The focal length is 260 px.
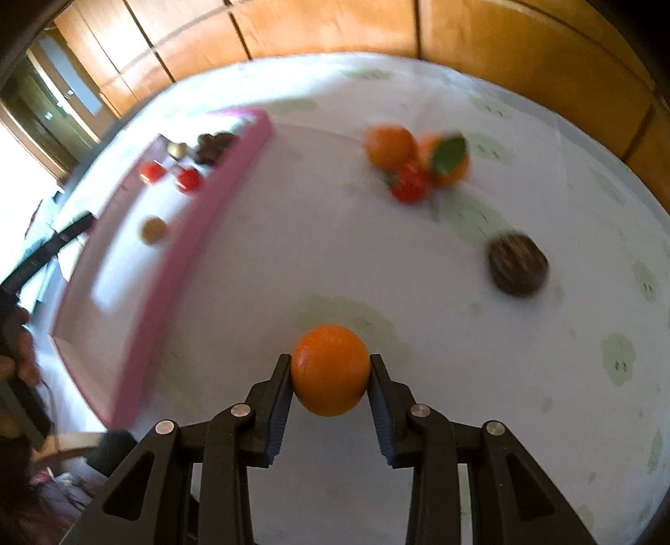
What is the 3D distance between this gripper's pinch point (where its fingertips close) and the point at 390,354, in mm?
31

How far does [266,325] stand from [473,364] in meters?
0.119

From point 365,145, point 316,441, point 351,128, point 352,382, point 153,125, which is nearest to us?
point 352,382

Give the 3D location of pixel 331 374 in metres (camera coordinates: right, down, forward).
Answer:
(0.001, 0.032, 0.097)

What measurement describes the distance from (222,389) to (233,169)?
0.515 ft

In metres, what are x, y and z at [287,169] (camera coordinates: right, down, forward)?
(-0.034, -0.099, 0.188)

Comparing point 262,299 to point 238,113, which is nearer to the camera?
point 262,299

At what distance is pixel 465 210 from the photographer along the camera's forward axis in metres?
0.155

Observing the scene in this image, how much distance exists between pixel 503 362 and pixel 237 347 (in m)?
0.155

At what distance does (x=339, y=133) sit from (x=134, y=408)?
27.9 cm

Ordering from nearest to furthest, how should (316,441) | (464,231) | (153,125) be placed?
1. (316,441)
2. (464,231)
3. (153,125)

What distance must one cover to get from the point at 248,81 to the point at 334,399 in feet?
1.442

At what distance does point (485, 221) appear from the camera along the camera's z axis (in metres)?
0.150

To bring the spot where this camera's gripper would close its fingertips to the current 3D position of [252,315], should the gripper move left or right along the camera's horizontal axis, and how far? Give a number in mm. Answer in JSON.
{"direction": "left", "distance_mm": 48}

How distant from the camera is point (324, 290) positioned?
149 millimetres

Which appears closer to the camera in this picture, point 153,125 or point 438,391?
point 438,391

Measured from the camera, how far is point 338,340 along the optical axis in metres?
0.105

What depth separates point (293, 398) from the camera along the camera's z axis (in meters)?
0.129

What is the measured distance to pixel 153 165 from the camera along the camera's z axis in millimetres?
208

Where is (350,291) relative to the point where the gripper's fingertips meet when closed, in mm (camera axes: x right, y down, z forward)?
(10, -37, 17)

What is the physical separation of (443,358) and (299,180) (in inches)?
6.18

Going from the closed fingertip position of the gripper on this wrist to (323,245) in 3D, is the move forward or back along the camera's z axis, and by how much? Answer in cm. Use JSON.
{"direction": "forward", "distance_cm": 3.0}

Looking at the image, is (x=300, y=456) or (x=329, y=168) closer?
(x=300, y=456)

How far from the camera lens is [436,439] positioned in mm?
62

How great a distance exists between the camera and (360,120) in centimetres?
20.1

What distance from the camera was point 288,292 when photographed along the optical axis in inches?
5.95

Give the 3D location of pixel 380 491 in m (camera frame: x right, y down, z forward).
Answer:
(0.026, 0.104, 0.104)
